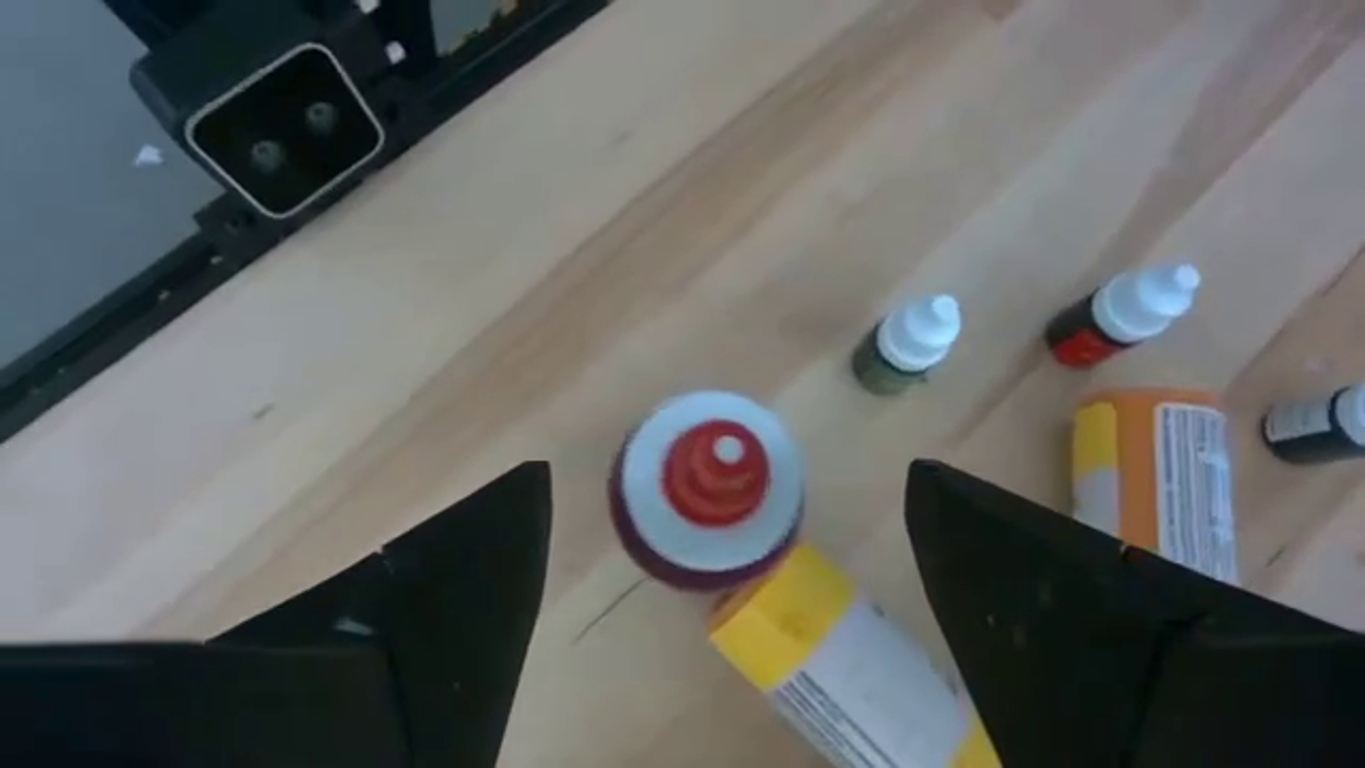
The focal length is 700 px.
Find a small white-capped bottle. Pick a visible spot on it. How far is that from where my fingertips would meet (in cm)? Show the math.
Where the fingertips would meet: at (750, 502), depth ≈ 10.9 cm
Small white-capped bottle: at (907, 344), depth ≈ 17.3 cm
Forward = object depth - fingertip depth = 17.3 - 10.9 = 6.4 cm
Right of the fingertips ≈ 4.5 cm
Down from the fingertips ≈ -2.8 cm
Total distance = √(forward² + right² + down²) = √(6.4² + 4.5² + (-2.8)²) = 8.3 cm
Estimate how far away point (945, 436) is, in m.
0.200
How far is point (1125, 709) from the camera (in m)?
0.065
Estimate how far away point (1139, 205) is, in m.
0.221
